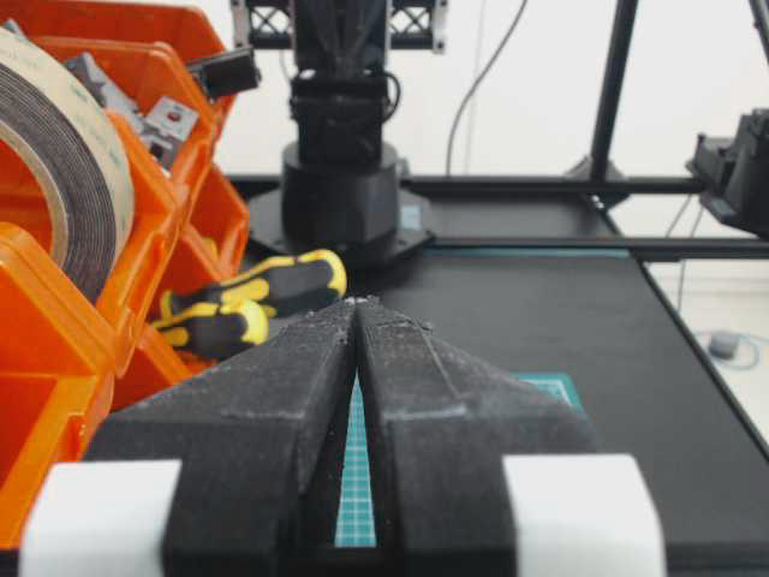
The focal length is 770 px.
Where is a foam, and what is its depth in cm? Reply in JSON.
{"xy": [60, 156], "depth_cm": 24.1}
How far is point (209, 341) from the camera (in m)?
0.373
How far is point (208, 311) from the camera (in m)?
0.380
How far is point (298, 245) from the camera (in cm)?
79.5
